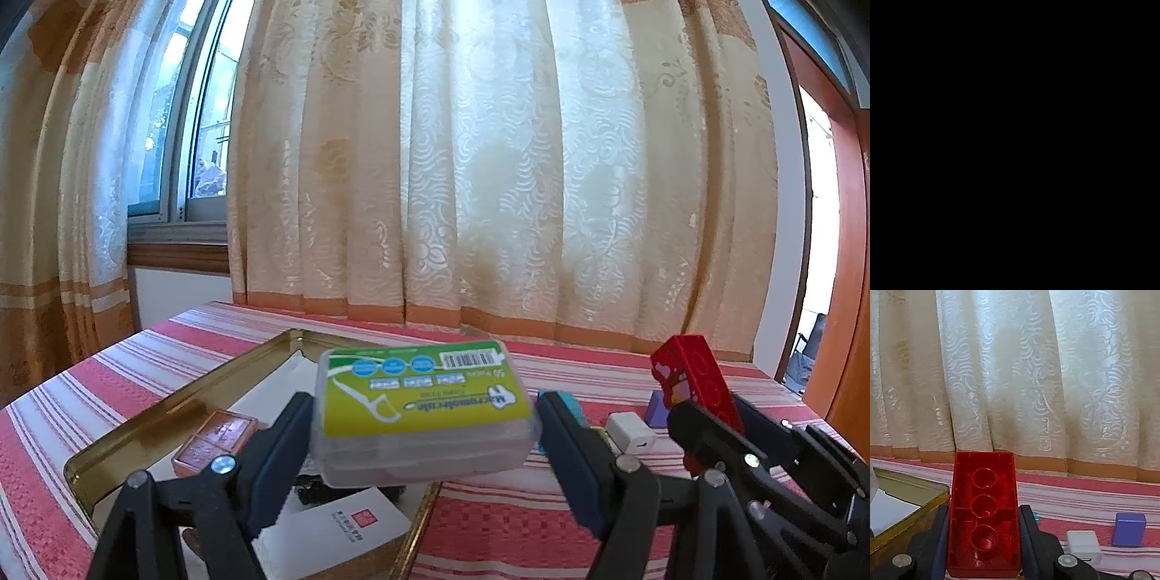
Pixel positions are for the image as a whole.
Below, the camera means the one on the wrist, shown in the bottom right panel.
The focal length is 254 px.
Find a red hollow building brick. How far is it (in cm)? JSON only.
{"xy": [983, 513], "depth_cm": 11.6}
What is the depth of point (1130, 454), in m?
0.448
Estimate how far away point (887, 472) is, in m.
0.394
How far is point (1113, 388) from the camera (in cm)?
42.2
